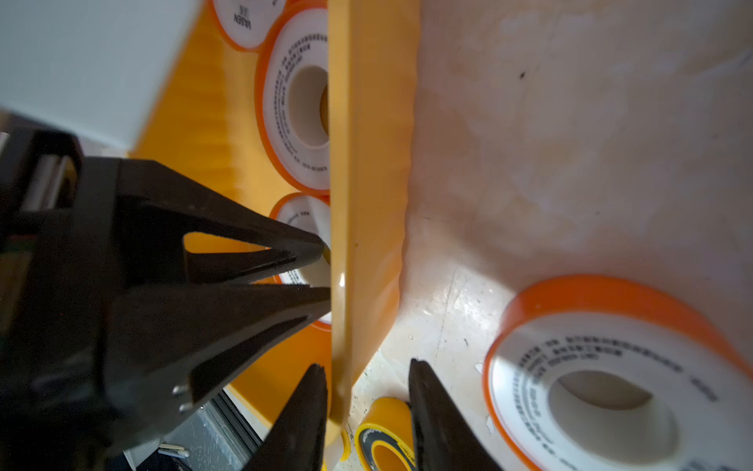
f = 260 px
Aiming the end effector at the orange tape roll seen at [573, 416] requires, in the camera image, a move down.
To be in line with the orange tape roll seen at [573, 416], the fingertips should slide 7.4 centimeters to the right.
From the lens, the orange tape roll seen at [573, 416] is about 9.5 centimeters away.
